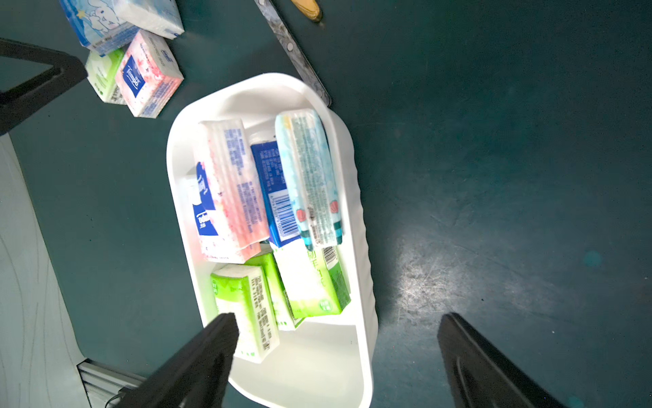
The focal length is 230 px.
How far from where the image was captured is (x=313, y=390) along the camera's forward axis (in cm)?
20.2

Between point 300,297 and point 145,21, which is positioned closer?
point 300,297

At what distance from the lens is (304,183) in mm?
131

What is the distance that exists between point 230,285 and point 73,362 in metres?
0.70

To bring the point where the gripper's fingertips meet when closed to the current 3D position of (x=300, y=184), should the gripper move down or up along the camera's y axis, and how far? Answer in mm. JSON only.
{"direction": "up", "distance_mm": 60}

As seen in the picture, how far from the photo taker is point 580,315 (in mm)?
157

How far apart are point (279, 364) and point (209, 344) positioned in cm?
18.8

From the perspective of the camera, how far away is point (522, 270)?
0.17 metres

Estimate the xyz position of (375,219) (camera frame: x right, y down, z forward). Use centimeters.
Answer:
(4.0, 1.6, 20.5)

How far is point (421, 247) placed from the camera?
0.632 ft

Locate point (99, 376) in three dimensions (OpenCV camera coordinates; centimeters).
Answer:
(-52.0, 36.8, 51.2)

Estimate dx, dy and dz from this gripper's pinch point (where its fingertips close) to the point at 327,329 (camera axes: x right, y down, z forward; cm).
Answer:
(-0.8, 7.7, 14.8)

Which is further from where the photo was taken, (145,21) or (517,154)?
(145,21)

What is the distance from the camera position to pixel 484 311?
181 mm

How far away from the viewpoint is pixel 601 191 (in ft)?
0.47

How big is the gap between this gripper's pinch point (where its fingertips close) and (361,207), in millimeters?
113

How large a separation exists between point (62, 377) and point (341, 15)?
35.58 inches

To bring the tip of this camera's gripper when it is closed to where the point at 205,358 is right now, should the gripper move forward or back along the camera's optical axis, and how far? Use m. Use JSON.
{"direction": "back", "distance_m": 0.020}

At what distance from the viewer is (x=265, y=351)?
20.8cm

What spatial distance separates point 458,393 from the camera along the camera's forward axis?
0.08 m

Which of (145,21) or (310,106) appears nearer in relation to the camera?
(310,106)

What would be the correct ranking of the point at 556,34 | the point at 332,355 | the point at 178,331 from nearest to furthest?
1. the point at 556,34
2. the point at 332,355
3. the point at 178,331

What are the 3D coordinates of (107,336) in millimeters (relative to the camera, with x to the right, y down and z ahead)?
(-464, 263, 473)

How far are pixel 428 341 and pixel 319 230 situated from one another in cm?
15.3

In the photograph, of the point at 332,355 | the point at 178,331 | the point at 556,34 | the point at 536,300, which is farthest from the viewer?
the point at 178,331

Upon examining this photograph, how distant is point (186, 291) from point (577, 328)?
1.396 ft

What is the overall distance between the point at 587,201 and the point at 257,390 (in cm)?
29.3
